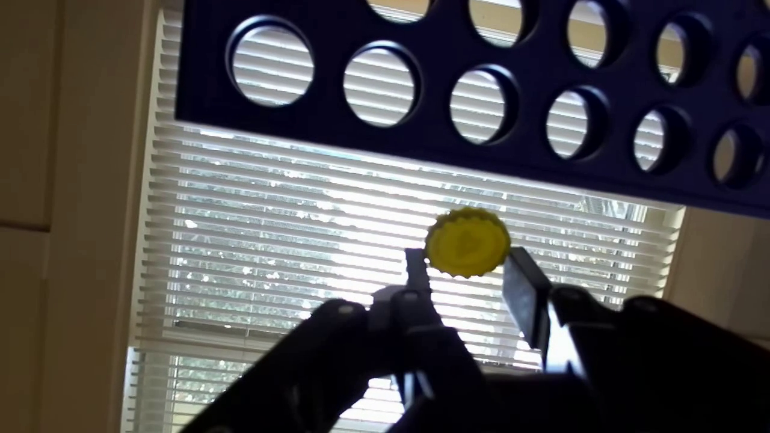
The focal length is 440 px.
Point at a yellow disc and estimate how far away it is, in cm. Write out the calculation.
Position in the image: (469, 238)
Endpoints: (426, 237), (509, 247)
Apparent span = sqrt((509 - 426)^2 + (247 - 237)^2) = 84 px
Physical span ≈ 3.1 cm
Distance from the camera = focal length * physical span / apparent span = 440 * 3.1 / 84 = 16.2 cm
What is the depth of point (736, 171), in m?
0.184
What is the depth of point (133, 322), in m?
0.743
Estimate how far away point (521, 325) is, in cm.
14.8
